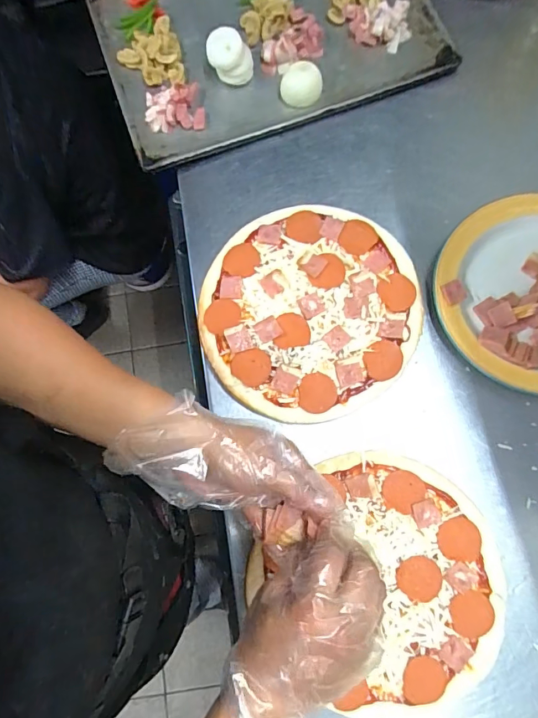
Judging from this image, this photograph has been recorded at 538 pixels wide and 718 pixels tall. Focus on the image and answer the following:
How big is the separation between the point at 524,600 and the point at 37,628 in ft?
1.550

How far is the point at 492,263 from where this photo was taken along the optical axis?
56.7cm

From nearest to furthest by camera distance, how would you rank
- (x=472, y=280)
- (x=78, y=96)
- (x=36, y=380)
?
1. (x=36, y=380)
2. (x=472, y=280)
3. (x=78, y=96)

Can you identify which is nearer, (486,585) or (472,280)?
(486,585)

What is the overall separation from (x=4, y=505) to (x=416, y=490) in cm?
38.5

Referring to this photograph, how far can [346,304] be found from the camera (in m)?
0.534

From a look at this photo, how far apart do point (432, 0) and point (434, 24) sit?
65mm

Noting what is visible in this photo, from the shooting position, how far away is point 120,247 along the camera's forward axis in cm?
112.0

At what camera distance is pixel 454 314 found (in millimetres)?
539

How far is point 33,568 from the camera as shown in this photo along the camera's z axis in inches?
9.46

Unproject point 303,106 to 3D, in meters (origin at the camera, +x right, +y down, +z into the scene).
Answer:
(0.046, -0.339, 0.647)

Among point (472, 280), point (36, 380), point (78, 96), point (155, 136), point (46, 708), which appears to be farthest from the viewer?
point (78, 96)

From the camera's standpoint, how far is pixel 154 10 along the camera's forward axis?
70.4 centimetres

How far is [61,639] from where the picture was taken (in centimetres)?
24.7

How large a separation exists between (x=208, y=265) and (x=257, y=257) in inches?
2.58

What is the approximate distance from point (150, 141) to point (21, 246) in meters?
0.561

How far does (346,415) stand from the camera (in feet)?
1.673

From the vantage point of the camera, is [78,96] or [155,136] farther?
[78,96]

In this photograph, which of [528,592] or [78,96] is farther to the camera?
[78,96]

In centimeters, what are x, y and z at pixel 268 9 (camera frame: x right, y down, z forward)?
(-0.2, -50.4, 70.6)

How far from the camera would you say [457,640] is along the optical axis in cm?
42.6

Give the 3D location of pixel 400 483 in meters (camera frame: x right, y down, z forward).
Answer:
(0.140, 0.137, 0.465)

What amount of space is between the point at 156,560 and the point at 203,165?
0.502 metres
